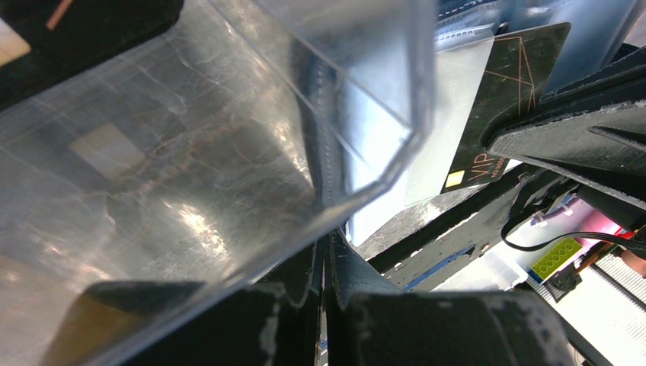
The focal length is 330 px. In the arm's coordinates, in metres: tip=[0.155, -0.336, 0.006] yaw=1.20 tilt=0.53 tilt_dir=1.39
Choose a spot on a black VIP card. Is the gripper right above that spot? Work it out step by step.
Black VIP card: pixel (526, 49)
Spot straight below the gripper: (321, 222)
Gap right in the image ≈ 0.072 m
Gap up in the image ≈ 0.072 m
Image right, in the arm's axes = (cos(yaw), sin(yaw)) = (cos(1.20), sin(1.20)) = (0.362, 0.932)
Image up, in the arm's axes = (-sin(yaw), cos(yaw)) = (-0.932, 0.362)
Move = gap right * image right + gap up * image up = 0.072 * (0.362, 0.932) + 0.072 * (-0.932, 0.362) = (-0.041, 0.093) m
Goal = tip + move = (0.155, -0.336) + (-0.041, 0.093) = (0.114, -0.243) m
Length of the move = sqrt((-0.041)^2 + 0.093^2) = 0.102 m
Lined up (within 0.02 m)? 0.102 >= 0.02, so no
